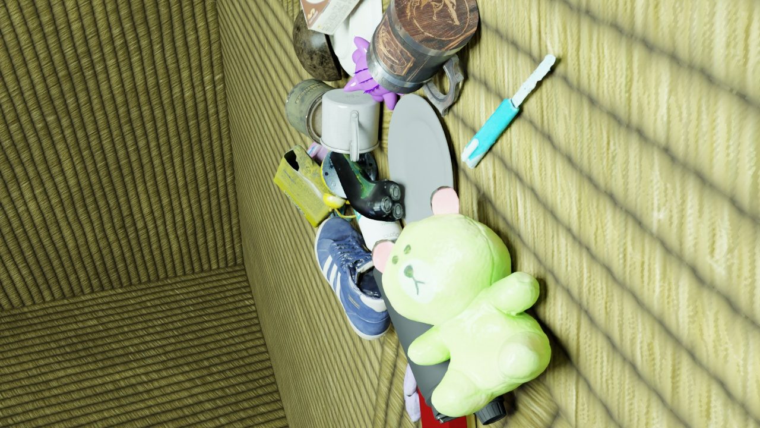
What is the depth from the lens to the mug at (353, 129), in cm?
75.1
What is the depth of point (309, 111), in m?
0.83
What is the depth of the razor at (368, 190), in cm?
73.4
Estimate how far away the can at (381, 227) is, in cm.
76.9
